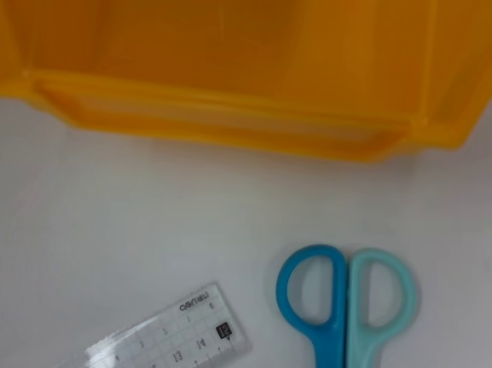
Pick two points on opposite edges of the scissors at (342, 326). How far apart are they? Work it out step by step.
Real span ~ 4.3 cm
Opposite edges: (293, 326), (407, 326)
Apparent span = 407 - 293 = 114 px
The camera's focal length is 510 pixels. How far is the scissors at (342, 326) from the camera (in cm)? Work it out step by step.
Distance = focal length * real span / apparent span = 510 * 4.3 / 114 = 19.2 cm
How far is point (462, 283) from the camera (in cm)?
20.3
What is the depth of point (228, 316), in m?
0.201
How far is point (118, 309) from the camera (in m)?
0.202
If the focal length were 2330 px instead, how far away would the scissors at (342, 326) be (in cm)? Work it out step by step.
Distance = focal length * real span / apparent span = 2330 * 4.3 / 114 = 87.9 cm
